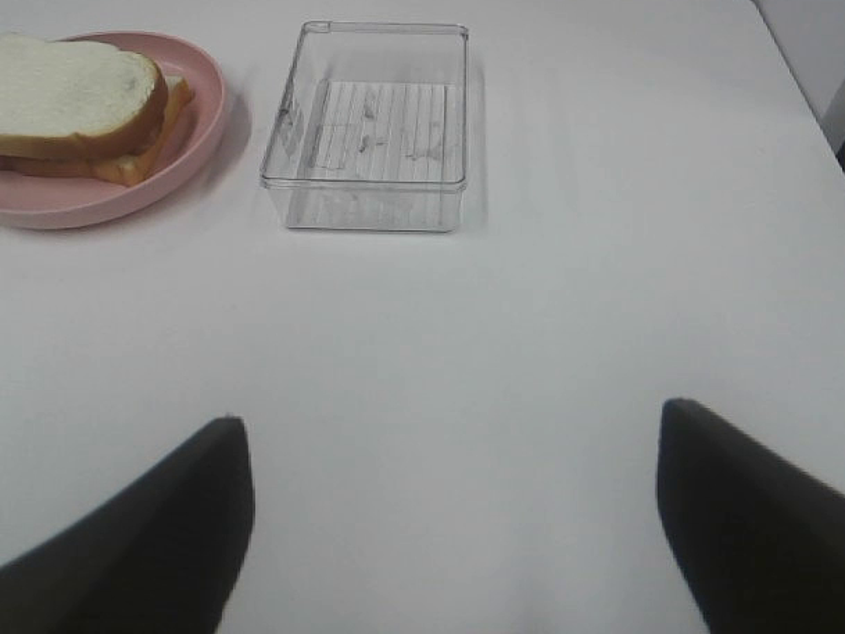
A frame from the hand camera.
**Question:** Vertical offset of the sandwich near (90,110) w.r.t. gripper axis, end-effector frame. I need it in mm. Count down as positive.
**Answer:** -8

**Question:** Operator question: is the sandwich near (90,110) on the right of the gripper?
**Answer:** No

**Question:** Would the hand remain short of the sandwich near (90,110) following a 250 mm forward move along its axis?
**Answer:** Yes

